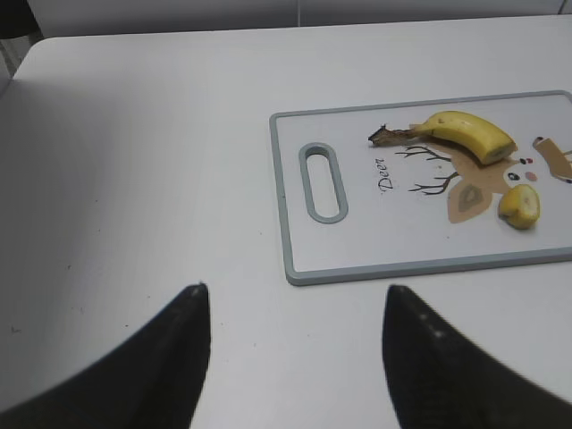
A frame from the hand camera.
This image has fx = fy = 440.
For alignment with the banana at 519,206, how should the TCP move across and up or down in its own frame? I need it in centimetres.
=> right: 20.5 centimetres / down: 7.2 centimetres
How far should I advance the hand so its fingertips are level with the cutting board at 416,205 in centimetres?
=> 29.9 centimetres
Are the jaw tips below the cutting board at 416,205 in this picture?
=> yes
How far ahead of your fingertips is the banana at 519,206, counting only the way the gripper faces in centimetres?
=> 27.2 centimetres
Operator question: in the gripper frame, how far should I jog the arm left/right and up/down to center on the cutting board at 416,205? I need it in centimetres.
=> right: 12.0 centimetres / down: 8.1 centimetres
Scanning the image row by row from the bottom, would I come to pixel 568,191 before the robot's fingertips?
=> no
